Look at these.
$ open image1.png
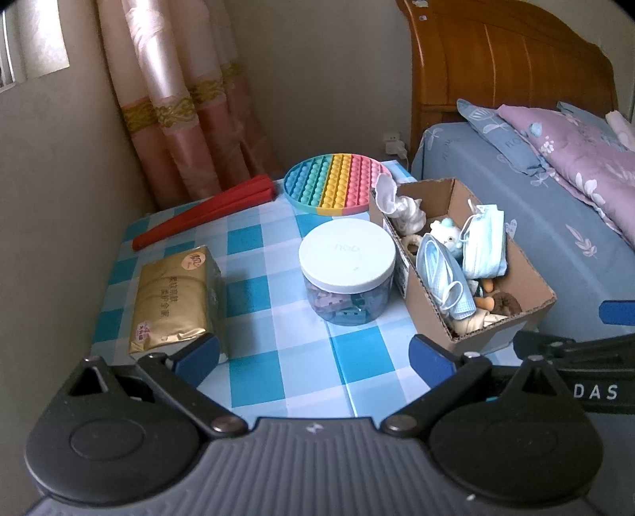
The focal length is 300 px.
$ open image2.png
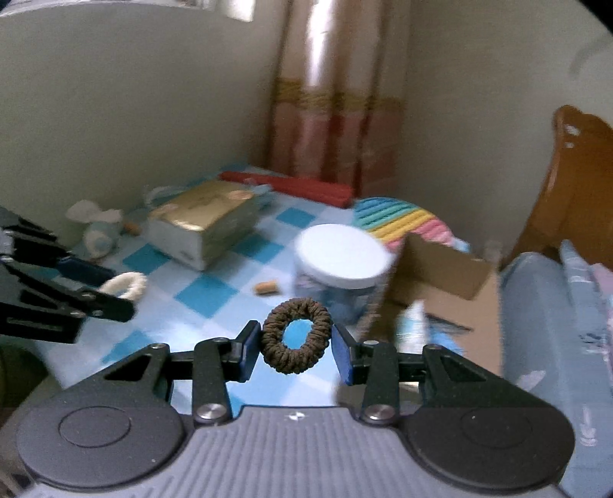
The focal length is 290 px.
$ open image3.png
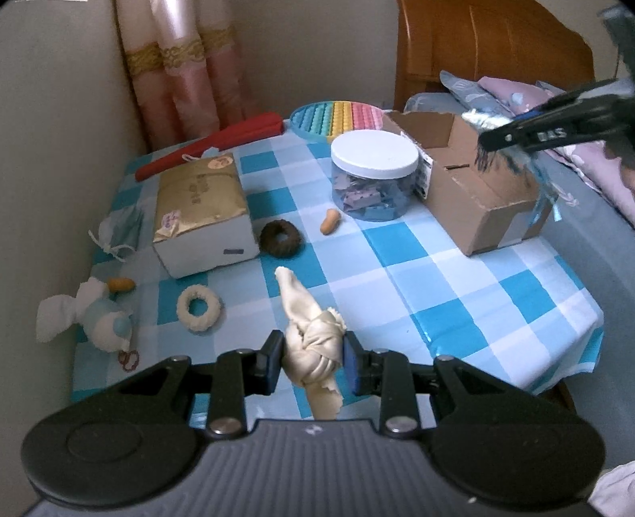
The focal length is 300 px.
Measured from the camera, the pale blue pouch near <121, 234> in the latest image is 0.29 metres away.
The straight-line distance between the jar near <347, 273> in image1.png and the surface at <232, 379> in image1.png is 0.15 metres.
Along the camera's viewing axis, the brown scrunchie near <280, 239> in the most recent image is 0.30 metres out.
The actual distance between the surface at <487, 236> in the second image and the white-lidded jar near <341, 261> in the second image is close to 1.08 metres.
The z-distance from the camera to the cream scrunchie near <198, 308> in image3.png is 0.25 metres.
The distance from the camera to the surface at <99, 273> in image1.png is 0.38 metres.
